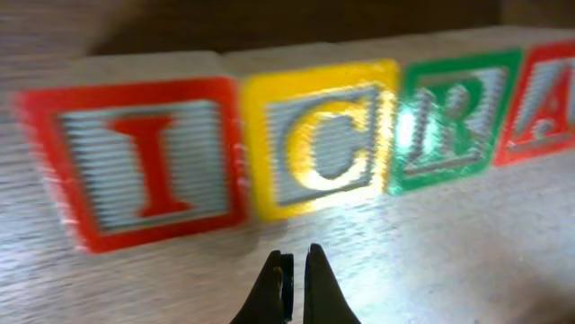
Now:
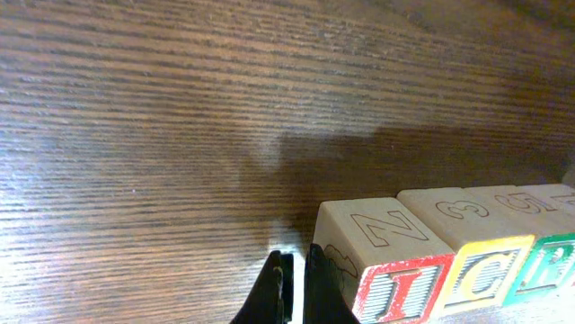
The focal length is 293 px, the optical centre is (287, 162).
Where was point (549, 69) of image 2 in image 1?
out of view
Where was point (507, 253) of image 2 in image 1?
[353, 99]
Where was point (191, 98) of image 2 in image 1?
out of view
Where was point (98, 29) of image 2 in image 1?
out of view
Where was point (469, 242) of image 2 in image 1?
[258, 76]
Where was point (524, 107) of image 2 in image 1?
out of view
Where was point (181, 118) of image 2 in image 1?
out of view
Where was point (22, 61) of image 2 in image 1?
out of view
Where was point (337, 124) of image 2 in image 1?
out of view
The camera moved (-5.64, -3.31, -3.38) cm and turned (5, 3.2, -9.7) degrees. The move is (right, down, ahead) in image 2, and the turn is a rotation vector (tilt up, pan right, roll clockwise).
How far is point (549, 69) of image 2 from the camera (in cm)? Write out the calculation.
Same point in image 1: out of view, so can't triangulate
Estimated depth ≈ 10.2 cm
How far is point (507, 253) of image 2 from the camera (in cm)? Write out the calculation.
Same point in image 1: (353, 99)
Lens distortion: small
Corrected for the turn = (353, 99) rotated by (-5, -3.2, 9.7) degrees = (343, 136)
Shift in x = 343 - 507 = -164 px
Pixels from centre = 343 - 287 = 56 px
Depth = (focal length · move right - pixels from centre · move ahead) / shift = (293 · (-5.64) - 56 · (-3.38)) / (-164) = (-1652.52 - (-189.28)) / (-164) = -1463.24 / (-164) = 8.9 cm
